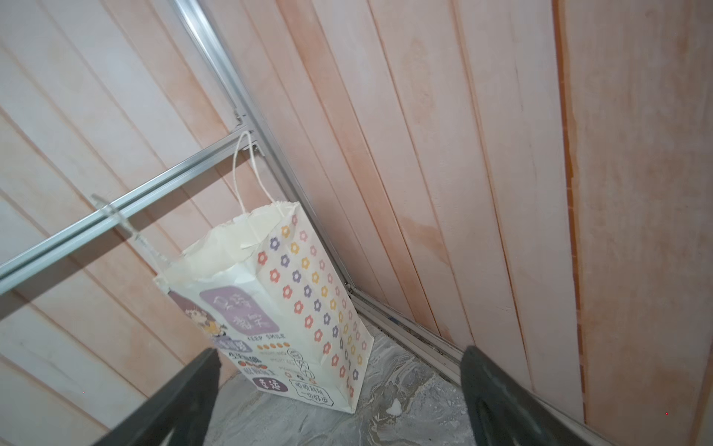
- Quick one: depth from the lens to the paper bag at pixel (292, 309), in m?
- 0.284 meters, roughly.
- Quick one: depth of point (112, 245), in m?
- 0.412 meters, roughly.
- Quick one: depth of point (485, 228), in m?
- 0.229 meters, roughly.
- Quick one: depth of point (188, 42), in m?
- 0.421 meters, roughly.
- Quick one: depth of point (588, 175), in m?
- 0.150 meters, roughly.
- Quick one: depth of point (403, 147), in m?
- 0.250 meters, roughly.
